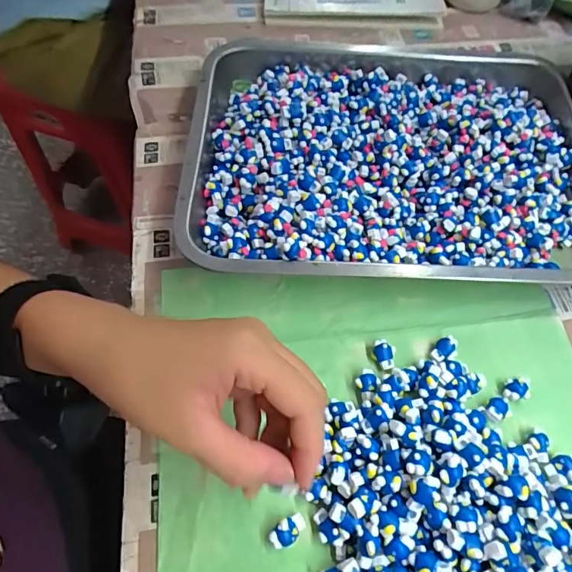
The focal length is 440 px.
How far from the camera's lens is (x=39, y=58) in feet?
2.704

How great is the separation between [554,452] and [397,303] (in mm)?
141

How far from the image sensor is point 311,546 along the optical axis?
0.255 m

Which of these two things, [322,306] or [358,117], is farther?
[358,117]

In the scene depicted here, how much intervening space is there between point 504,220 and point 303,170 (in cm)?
16.3

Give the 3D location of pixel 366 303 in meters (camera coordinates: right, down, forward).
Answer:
(0.062, 0.013, 0.334)

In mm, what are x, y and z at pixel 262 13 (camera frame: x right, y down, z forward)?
(-25, -299, 488)

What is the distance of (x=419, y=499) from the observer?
237 millimetres

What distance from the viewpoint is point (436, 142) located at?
1.221 ft

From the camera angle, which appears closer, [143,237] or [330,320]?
[330,320]

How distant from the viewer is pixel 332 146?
0.367 m

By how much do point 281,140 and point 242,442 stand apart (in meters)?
0.251

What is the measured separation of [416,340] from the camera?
12.61 inches

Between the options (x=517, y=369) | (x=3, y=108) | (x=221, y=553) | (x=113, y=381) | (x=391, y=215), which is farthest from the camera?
(x=3, y=108)

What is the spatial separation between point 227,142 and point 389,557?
0.324 meters

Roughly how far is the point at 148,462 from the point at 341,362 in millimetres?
142

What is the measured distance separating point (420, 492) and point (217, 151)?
297mm

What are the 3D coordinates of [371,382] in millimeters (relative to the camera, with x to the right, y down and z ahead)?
(58, 65, 294)

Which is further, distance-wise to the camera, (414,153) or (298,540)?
(414,153)

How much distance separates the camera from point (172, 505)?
0.265 meters

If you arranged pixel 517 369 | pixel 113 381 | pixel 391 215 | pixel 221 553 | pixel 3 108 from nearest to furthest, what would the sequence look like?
pixel 113 381, pixel 221 553, pixel 517 369, pixel 391 215, pixel 3 108

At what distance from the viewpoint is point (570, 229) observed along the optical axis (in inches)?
13.79

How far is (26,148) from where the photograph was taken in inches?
38.63
